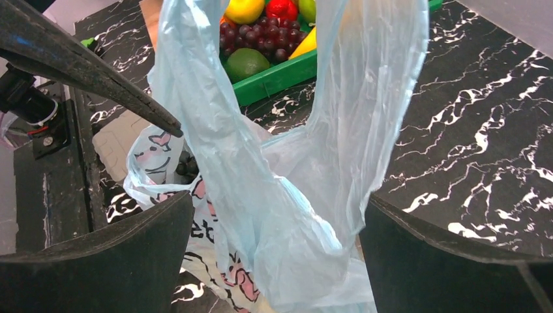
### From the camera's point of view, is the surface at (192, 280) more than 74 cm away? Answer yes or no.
no

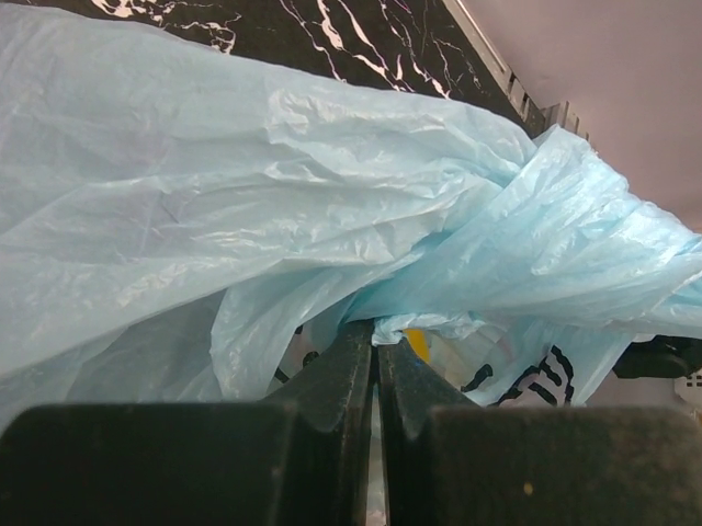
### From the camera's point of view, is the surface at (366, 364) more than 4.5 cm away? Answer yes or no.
yes

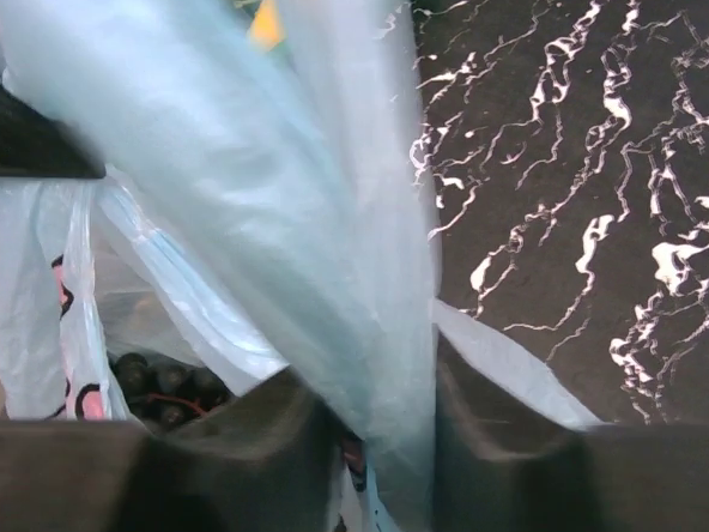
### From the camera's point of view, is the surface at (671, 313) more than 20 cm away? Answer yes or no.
yes

